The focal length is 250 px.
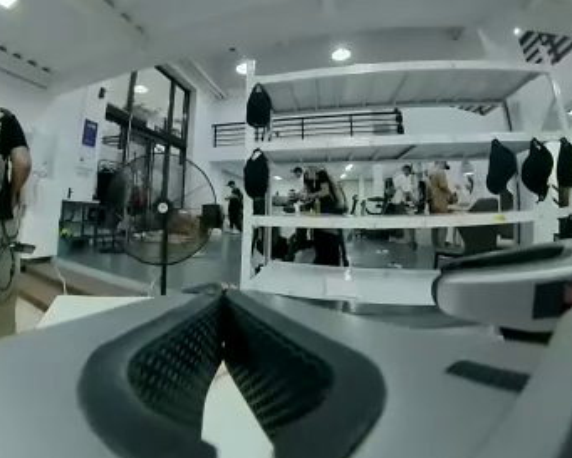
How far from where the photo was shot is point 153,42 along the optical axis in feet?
6.364

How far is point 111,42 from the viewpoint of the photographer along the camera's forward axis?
185.4 cm

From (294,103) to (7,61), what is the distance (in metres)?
3.615

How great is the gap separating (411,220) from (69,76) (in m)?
4.108

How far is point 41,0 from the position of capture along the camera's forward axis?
37.34 inches

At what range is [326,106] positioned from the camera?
1.851m

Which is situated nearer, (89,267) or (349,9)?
(349,9)

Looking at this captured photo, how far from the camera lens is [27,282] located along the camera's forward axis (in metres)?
1.867

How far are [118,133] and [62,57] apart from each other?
2.249m

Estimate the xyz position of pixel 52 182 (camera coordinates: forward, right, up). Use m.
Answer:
(2.322, -2.934, 0.456)

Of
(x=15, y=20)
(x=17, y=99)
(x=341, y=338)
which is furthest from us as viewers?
(x=17, y=99)

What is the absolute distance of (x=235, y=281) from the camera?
122.48 inches

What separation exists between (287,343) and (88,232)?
14.928ft

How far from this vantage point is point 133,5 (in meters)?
1.415

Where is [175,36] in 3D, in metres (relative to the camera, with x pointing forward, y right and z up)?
(1.898, -1.052, 1.945)

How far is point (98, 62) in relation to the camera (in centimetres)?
206.9

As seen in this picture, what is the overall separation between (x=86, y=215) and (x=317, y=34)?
13.643 ft

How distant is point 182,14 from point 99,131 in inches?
115.41

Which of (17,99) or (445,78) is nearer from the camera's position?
(445,78)

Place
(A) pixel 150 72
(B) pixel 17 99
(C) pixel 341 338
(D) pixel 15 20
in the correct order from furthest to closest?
(A) pixel 150 72 → (B) pixel 17 99 → (D) pixel 15 20 → (C) pixel 341 338

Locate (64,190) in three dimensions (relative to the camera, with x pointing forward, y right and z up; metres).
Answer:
(2.815, -3.241, 0.419)

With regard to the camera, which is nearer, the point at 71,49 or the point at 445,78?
the point at 445,78

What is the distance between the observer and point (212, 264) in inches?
146.52
